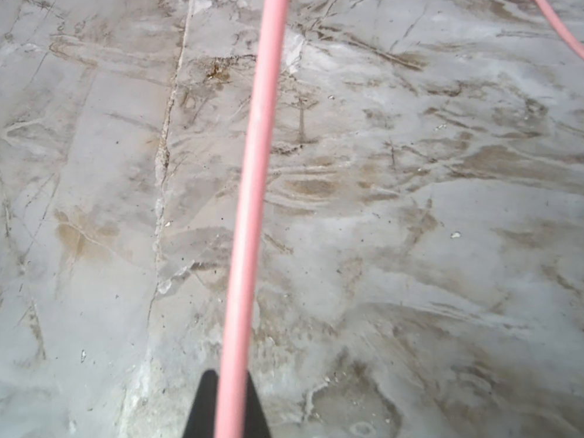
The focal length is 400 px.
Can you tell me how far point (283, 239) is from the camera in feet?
0.722

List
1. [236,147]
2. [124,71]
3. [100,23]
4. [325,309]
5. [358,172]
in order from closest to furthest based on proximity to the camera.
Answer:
[325,309]
[358,172]
[236,147]
[124,71]
[100,23]

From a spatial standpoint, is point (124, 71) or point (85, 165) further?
point (124, 71)

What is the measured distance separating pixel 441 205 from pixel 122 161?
0.653 feet

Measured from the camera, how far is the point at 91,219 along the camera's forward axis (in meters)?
0.247

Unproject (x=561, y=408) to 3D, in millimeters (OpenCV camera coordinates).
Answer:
(98, 64, 177)

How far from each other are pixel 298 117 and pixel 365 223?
78 millimetres

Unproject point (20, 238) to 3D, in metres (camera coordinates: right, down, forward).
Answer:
(-0.188, 0.013, 0.252)

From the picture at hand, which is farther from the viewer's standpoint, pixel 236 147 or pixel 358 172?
pixel 236 147

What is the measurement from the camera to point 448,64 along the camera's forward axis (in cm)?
24.6

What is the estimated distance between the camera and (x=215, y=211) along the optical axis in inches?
9.20

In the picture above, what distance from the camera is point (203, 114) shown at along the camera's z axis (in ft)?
0.871

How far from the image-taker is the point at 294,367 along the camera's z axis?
0.196 m

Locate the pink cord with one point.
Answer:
(264, 107)

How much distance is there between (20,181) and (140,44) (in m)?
0.142

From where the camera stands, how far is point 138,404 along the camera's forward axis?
20.0 centimetres

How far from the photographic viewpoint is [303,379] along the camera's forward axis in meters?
0.193

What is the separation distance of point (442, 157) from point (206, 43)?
188 millimetres
